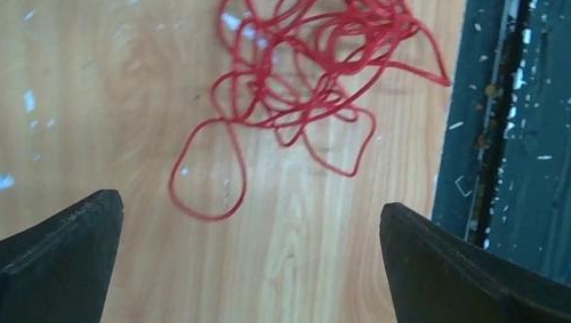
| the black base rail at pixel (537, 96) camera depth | 284 mm |
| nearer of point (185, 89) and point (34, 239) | point (34, 239) |
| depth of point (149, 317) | 259 mm |
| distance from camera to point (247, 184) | 253 mm |
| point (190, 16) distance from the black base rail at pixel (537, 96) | 197 mm |
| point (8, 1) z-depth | 203 mm |
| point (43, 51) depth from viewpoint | 212 mm |
